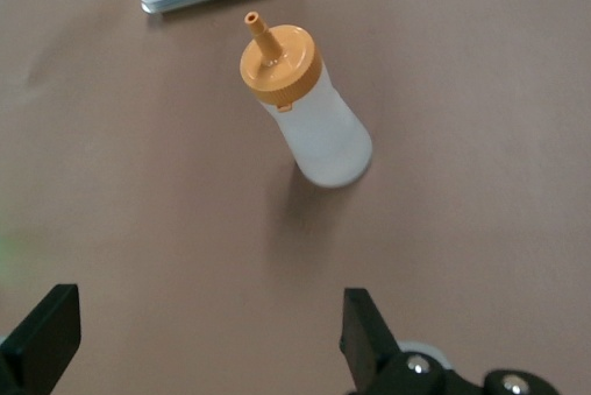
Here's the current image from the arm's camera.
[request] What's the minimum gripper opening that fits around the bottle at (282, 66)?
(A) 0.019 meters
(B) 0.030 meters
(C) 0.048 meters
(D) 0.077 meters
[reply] C
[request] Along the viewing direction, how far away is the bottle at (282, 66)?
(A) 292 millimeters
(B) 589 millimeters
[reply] A
